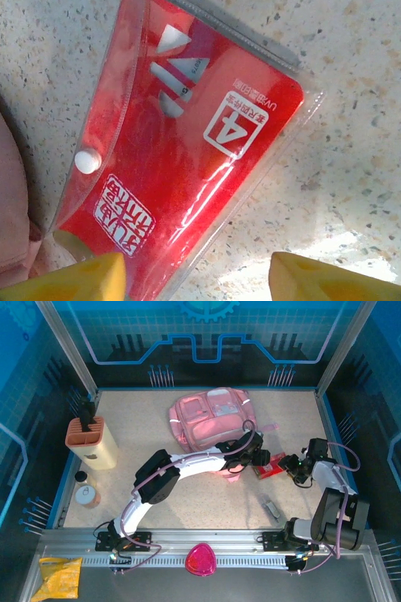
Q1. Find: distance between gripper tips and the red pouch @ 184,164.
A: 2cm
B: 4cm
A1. B

